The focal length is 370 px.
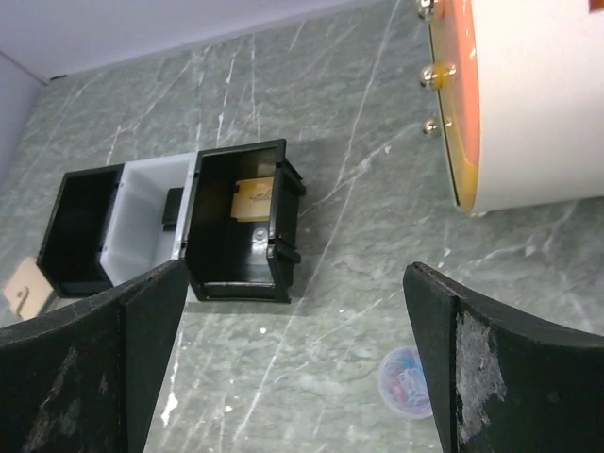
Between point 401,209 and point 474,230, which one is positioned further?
point 401,209

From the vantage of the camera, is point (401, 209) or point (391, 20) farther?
point (391, 20)

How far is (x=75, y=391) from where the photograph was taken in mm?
79

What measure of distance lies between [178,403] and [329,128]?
39.7cm

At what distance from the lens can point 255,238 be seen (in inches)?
19.06

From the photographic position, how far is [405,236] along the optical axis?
1.368 ft

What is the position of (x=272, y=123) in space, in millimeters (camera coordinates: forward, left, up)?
(542, 54, 147)

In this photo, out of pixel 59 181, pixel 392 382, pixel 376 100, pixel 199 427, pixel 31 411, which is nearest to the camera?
pixel 31 411

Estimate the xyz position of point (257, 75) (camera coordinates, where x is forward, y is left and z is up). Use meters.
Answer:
(0.586, 0.082, 0.236)

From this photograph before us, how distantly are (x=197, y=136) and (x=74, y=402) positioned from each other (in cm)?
55.3

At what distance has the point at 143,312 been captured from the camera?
0.11 m

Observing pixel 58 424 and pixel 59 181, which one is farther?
pixel 59 181

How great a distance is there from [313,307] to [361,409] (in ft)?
0.38

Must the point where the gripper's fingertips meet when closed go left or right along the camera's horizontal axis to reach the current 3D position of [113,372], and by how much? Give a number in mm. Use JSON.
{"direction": "left", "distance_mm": 47}

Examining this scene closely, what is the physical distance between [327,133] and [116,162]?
382 mm

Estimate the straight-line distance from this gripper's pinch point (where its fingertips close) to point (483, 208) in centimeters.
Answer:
20.6

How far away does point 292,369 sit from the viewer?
411 millimetres

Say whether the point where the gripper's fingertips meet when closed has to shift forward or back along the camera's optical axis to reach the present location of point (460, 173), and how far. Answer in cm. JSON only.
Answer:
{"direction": "forward", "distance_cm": 13.1}

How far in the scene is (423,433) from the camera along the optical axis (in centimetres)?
34.7

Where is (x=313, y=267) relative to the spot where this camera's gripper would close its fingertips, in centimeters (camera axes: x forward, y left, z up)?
(29.3, -0.9, -3.5)

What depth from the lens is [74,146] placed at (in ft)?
2.28

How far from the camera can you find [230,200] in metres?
0.51

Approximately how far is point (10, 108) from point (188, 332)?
0.69m

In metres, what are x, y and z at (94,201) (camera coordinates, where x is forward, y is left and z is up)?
(0.577, 0.335, 0.035)

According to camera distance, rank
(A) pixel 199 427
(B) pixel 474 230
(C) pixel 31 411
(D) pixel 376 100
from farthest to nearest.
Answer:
(D) pixel 376 100, (A) pixel 199 427, (B) pixel 474 230, (C) pixel 31 411

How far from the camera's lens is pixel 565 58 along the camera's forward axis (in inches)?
7.51

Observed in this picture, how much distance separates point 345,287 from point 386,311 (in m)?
0.05
